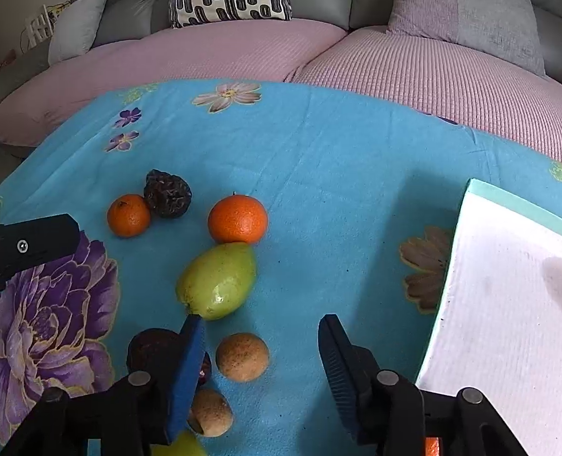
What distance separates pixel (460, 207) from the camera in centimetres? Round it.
17cm
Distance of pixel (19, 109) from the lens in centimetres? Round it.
76cm
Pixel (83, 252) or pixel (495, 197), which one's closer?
pixel (495, 197)
